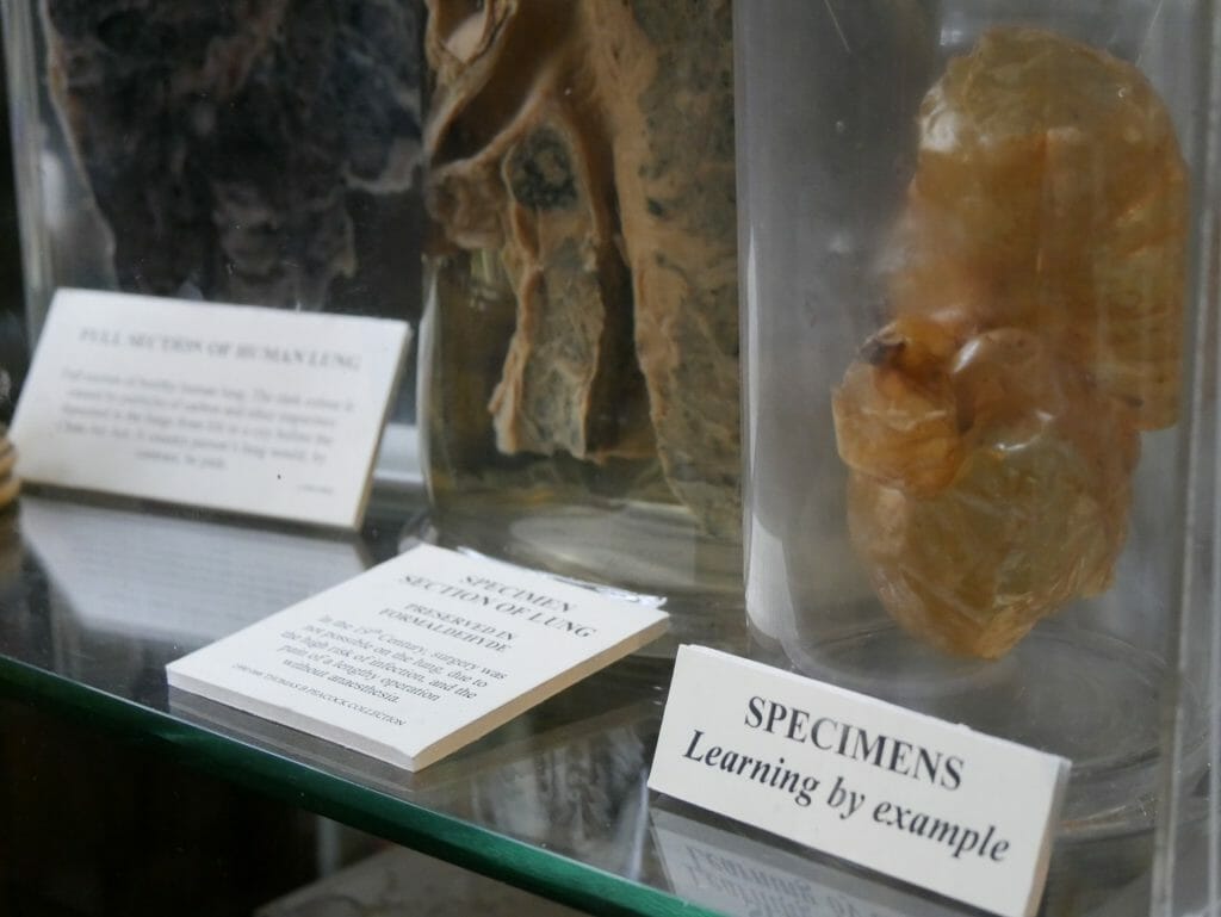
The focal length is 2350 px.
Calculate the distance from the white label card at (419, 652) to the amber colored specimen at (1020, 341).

around 0.17 meters

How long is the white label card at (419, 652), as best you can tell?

around 0.12 meters

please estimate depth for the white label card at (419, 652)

around 0.56 meters

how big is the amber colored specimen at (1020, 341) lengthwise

around 0.12 meters

